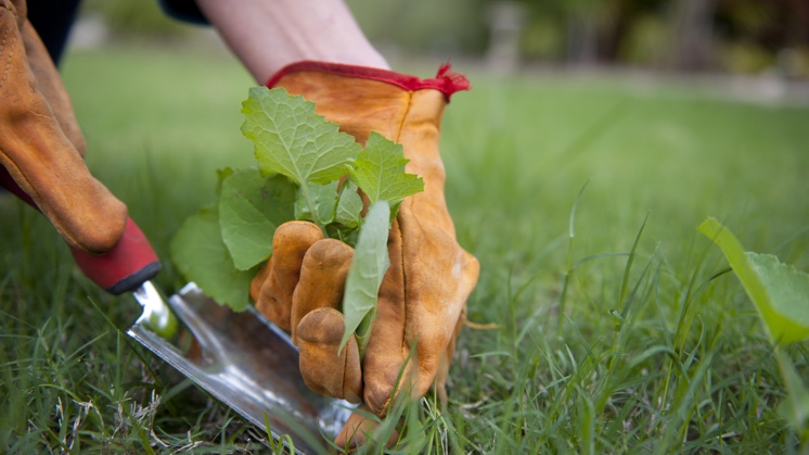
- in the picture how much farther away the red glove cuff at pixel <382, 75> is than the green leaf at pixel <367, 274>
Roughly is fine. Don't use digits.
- Ten centimetres
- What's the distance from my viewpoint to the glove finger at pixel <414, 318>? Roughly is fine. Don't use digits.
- Forty-five centimetres
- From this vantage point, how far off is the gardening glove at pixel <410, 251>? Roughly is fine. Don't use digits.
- Forty-six centimetres
